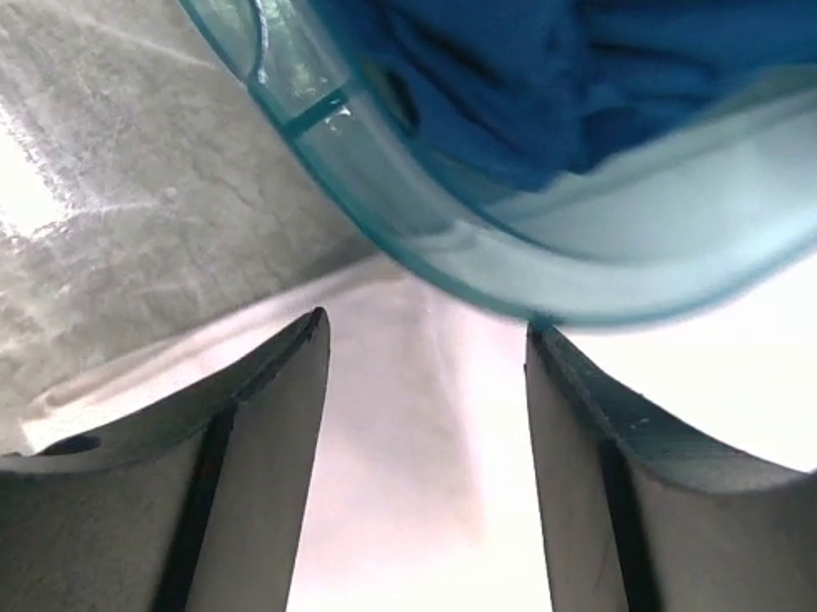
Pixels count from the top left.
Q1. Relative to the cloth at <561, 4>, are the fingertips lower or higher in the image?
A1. lower

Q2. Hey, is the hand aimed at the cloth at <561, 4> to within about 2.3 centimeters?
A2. no

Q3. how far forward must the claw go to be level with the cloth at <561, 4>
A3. about 5.8 centimeters

